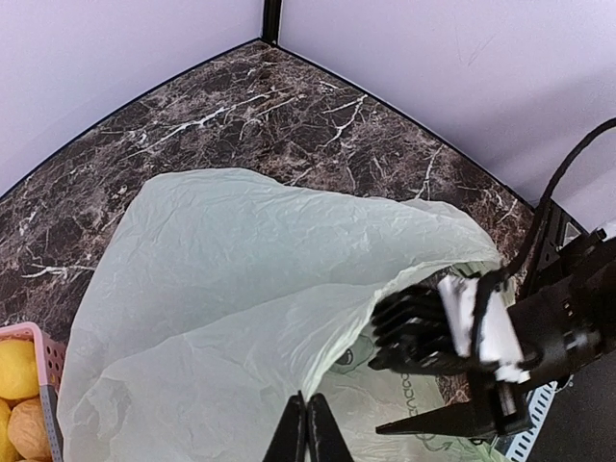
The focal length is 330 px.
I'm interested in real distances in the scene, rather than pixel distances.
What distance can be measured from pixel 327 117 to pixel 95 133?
1.324ft

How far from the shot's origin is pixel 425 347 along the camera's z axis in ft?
0.393

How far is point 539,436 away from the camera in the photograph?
298mm

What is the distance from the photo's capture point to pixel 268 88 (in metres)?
0.567

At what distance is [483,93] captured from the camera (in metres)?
0.495

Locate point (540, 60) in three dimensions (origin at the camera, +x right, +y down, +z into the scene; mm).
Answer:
(387, -277, 382)

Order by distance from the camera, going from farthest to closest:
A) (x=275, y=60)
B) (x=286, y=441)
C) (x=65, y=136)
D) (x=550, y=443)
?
(x=275, y=60)
(x=65, y=136)
(x=550, y=443)
(x=286, y=441)

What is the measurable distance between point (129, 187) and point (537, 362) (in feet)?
1.609

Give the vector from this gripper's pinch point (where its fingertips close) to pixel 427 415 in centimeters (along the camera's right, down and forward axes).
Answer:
(7.5, 5.6, 7.5)

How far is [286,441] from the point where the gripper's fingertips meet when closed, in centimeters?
2.8

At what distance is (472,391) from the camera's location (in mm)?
152

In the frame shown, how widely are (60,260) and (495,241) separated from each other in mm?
625

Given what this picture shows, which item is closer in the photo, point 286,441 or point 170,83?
point 286,441

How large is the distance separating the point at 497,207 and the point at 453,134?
0.188 metres

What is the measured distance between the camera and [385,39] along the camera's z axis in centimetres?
55.7

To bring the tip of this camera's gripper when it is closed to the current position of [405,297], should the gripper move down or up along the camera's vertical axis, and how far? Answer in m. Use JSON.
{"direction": "up", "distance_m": 0.027}

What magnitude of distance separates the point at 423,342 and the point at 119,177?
0.460 metres

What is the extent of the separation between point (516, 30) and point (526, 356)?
509mm

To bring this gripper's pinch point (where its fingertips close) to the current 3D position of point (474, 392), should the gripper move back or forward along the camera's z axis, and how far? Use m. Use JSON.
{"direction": "forward", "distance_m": 0.058}

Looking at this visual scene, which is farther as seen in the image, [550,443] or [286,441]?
[550,443]

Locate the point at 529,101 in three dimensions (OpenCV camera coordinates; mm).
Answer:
(395, -224, 440)

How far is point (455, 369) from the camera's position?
0.393ft

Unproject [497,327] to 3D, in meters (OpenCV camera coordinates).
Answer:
(0.089, 0.043, 0.126)

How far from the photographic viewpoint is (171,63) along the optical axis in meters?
0.562

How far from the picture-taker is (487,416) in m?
0.139

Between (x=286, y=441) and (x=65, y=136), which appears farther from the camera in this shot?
(x=65, y=136)

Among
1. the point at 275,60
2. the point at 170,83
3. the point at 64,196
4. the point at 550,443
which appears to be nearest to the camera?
the point at 550,443
